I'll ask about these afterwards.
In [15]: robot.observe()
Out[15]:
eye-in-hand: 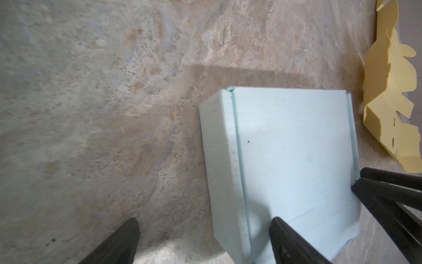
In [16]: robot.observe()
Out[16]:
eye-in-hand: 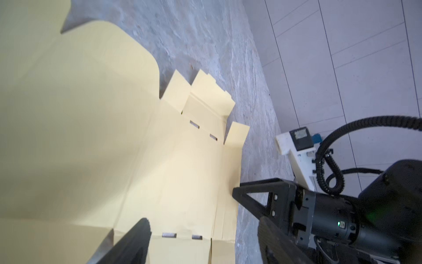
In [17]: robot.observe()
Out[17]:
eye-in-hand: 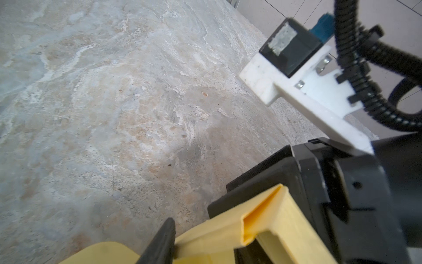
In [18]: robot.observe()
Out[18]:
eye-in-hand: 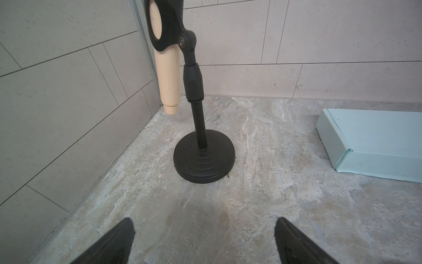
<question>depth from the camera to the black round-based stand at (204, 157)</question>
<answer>0.253m.</answer>
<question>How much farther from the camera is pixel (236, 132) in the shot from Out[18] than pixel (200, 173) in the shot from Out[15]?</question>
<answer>0.196m.</answer>
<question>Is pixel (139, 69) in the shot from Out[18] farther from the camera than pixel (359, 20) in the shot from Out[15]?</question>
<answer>Yes.</answer>
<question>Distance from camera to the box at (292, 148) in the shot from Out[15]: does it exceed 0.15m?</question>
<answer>No.</answer>
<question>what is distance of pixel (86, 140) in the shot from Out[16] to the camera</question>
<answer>0.137m.</answer>
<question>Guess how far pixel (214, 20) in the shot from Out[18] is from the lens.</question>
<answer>0.359m.</answer>
